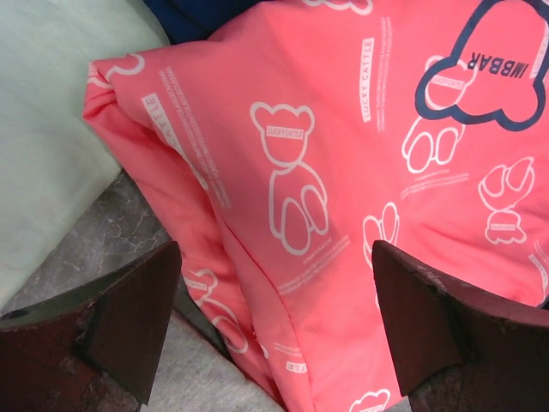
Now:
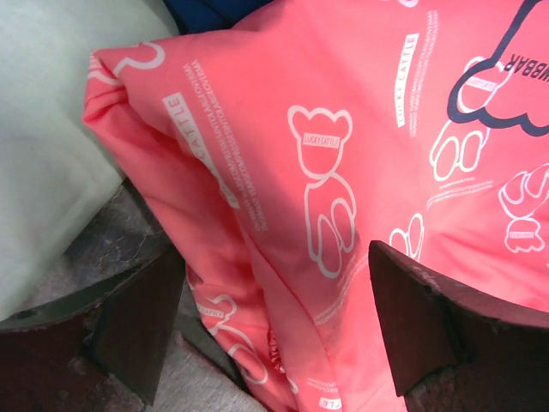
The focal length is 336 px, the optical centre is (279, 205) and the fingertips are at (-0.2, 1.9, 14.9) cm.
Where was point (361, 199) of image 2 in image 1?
[331, 187]
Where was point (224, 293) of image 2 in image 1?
[206, 267]
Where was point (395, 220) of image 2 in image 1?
[367, 207]
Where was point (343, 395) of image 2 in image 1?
[308, 360]
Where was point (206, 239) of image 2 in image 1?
[189, 220]
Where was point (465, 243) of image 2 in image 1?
[443, 233]
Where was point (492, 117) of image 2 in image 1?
[466, 113]
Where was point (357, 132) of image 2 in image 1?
[321, 126]
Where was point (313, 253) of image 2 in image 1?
[276, 230]
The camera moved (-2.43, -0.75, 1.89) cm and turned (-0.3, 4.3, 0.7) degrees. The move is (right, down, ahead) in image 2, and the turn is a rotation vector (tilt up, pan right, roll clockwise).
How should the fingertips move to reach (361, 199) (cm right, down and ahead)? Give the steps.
Match in image 1: (331, 187)
Lens distortion: small
Without the rotation = (331, 187) rotated by (0.3, -4.3, -0.7) degrees = (305, 185)
Parallax in x = 305 - 361 = -56 px
Pixels from centre = 305 - 279 = 26 px
Depth = (focal length * move right - pixels from centre * move ahead) / parallax = (336 * (-2.43) - 26 * 1.89) / (-56) = (-816.48 - 49.14) / (-56) = -865.62 / (-56) = 15.5 cm
Right of the camera = (x - centre x) * depth / focal length = (361 - 279) * 15.5 / 336 = 3.8 cm
Down from the camera = (y - centre y) * depth / focal length = (199 - 205) * 15.5 / 336 = -0.3 cm
From the fingertips = (right, down, depth) - fingertips = (3.8, -0.3, 15.5) - (-0.2, 1.9, 14.9) = (4.0, -2.2, 0.6) cm
If I closed now, would that point be between the fingertips? no
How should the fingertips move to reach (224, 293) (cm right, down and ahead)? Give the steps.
Match in image 1: (206, 267)
Lens distortion: small
Without the rotation = (206, 267) rotated by (0.3, -4.3, -0.7) degrees = (180, 267)
Parallax in x = 180 - 224 = -44 px
Pixels from centre = 180 - 279 = -99 px
Depth = (focal length * move right - pixels from centre * move ahead) / parallax = (336 * (-2.43) - (-99) * 1.89) / (-44) = (-816.48 - (-187.11)) / (-44) = -629.37 / (-44) = 14.3 cm
Right of the camera = (x - centre x) * depth / focal length = (224 - 279) * 14.3 / 336 = -2.3 cm
Down from the camera = (y - centre y) * depth / focal length = (293 - 205) * 14.3 / 336 = 3.7 cm
From the fingertips = (right, down, depth) - fingertips = (-2.3, 3.7, 14.3) - (-0.2, 1.9, 14.9) = (-2.1, 1.8, -0.6) cm
If I closed now, would that point be between the fingertips? maybe
